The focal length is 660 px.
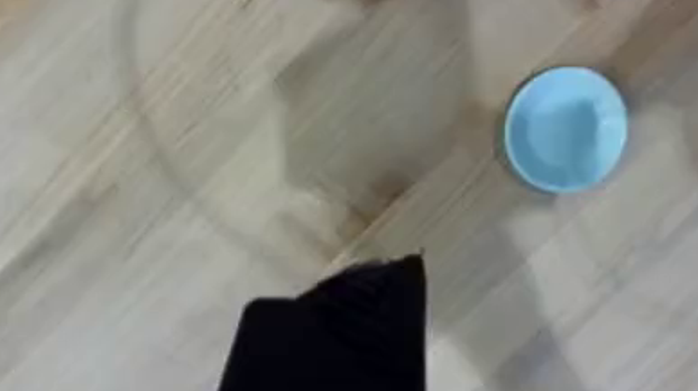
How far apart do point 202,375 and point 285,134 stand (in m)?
0.171

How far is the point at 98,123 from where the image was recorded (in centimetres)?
41.1

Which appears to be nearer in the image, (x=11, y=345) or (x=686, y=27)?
(x=686, y=27)

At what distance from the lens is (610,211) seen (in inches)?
16.68

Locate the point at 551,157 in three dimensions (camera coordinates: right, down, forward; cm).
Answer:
(13.0, -2.5, 41.2)

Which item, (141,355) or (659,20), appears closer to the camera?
(659,20)

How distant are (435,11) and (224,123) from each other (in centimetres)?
14.4

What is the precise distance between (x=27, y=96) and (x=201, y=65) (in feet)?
0.328

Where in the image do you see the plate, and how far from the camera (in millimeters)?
(567,130), 408 millimeters

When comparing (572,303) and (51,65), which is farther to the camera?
(572,303)

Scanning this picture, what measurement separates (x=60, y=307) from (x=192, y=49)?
18.3 cm

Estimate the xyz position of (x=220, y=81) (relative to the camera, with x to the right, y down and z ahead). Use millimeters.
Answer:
(-75, -67, 406)

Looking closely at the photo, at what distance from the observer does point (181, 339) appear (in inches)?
17.35

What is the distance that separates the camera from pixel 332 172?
0.418m

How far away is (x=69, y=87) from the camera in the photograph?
16.01 inches

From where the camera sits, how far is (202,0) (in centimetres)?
39.6

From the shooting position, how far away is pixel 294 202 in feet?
1.384

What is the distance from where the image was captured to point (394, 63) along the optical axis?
1.324ft
